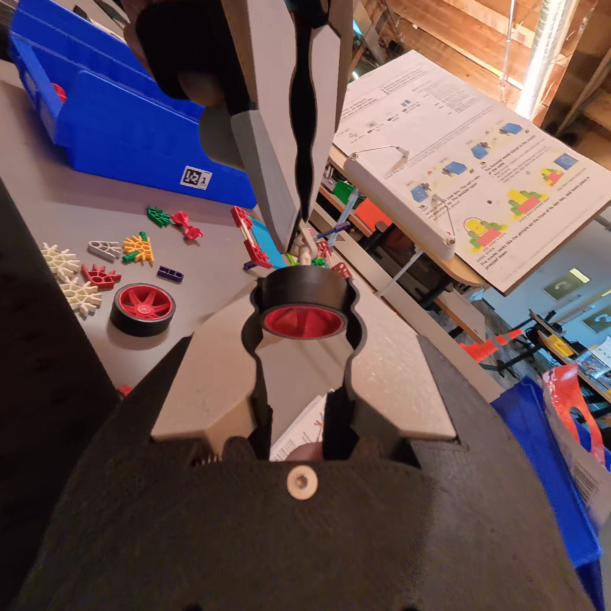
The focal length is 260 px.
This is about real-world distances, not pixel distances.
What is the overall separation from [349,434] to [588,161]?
0.544 metres

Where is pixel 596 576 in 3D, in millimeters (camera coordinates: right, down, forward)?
(223, 207, 196)

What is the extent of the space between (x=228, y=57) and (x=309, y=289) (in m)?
0.086

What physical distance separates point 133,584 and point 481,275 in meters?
0.398

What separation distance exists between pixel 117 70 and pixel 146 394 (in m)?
0.533

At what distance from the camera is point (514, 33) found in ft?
11.459

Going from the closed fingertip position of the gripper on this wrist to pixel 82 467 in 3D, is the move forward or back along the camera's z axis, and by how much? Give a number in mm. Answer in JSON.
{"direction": "back", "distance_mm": 97}

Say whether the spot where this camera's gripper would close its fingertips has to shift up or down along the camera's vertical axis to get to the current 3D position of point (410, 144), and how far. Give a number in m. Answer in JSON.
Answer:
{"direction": "up", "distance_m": 0.245}

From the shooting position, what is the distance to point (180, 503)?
46 millimetres

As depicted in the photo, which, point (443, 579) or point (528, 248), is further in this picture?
point (528, 248)

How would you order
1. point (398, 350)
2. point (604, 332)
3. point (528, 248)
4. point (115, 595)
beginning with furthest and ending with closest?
point (604, 332) → point (528, 248) → point (398, 350) → point (115, 595)

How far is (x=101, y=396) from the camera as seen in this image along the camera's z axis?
148mm

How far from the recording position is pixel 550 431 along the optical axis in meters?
0.287

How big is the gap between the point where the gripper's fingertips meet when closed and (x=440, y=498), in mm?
119

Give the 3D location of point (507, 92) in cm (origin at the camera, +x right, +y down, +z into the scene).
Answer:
(349.5, -368.7, 443.0)

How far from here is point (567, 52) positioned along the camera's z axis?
276.3 centimetres

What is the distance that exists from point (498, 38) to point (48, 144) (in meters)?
6.484

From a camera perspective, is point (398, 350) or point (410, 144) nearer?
point (398, 350)

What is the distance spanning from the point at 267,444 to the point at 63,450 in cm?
11.9

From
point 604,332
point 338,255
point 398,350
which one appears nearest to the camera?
point 398,350

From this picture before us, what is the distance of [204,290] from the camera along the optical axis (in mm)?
278

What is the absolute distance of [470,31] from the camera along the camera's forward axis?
4269 millimetres

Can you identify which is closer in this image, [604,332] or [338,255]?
[338,255]

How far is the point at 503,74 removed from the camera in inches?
150.77

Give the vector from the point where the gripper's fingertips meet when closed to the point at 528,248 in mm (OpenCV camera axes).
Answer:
(298, -62, 190)

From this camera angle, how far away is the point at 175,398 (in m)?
0.069

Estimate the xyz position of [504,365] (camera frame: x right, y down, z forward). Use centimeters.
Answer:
(289.0, 87.7, 372.7)
